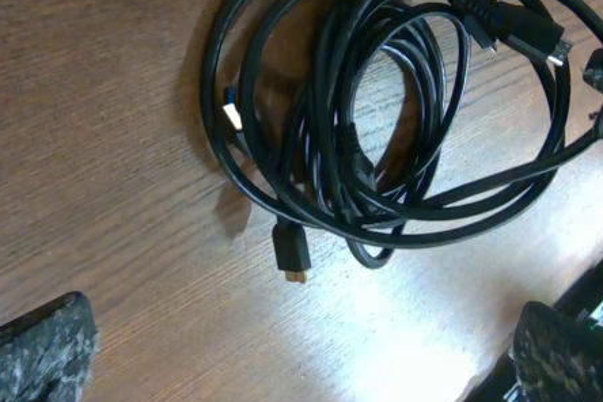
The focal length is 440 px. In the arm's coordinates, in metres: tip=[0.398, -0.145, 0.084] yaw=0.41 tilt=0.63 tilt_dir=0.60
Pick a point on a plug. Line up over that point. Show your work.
Plug: at (289, 234)
Spot straight below the gripper: (164, 181)
Error right in the image ≈ 0.050 m
Error up in the image ≈ -0.034 m
Image right, in the arm's axes = (cos(yaw), sin(yaw)) = (cos(0.41), sin(0.41)) = (0.917, 0.399)
Image up, in the arm's axes = (-sin(yaw), cos(yaw)) = (-0.399, 0.917)
Move = error right * image right + error up * image up = 0.050 * (0.917, 0.399) + (-0.034) * (-0.399, 0.917) = (0.059, -0.011) m
Target = tip + move = (0.398, -0.145) + (0.059, -0.011) = (0.457, -0.156) m
Distance to move = sqrt(0.059^2 + (-0.011)^2) = 0.060 m
Lined up before the move (within 0.02 m)? 0.060 >= 0.02, so no
